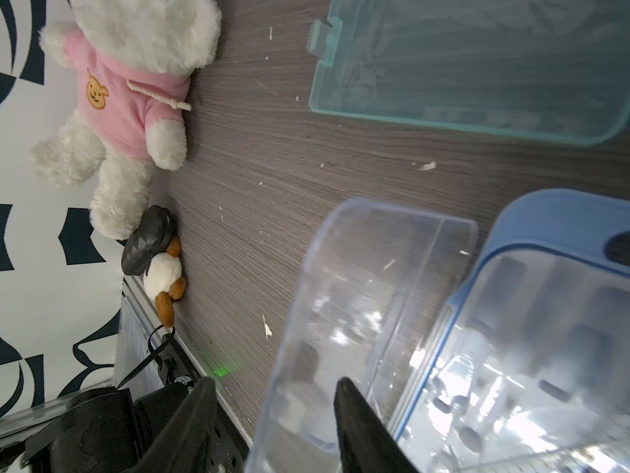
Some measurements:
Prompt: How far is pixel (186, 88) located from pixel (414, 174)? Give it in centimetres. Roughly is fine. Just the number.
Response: 27

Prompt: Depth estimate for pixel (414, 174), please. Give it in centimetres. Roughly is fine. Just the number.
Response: 16

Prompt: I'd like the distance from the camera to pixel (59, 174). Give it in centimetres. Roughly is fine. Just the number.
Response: 32

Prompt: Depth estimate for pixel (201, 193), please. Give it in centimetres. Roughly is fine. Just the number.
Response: 30

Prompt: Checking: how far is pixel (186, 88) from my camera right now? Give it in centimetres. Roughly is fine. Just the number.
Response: 29

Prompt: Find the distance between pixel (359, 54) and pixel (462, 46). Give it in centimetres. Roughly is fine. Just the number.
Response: 6

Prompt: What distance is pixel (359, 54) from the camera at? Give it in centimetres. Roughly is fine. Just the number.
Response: 17

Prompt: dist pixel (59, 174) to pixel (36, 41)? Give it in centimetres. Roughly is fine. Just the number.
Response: 16

